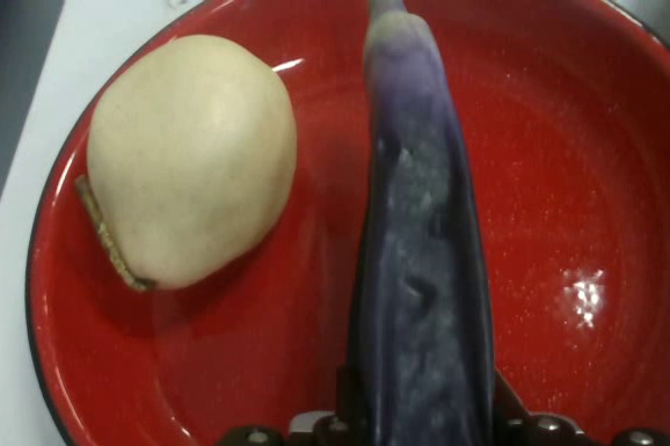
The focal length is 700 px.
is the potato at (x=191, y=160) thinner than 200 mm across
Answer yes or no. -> Yes
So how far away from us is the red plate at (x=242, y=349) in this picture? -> About 10.3 in
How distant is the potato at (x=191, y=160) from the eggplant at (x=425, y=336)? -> About 4.1 in
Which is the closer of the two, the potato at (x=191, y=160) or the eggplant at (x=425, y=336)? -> The eggplant
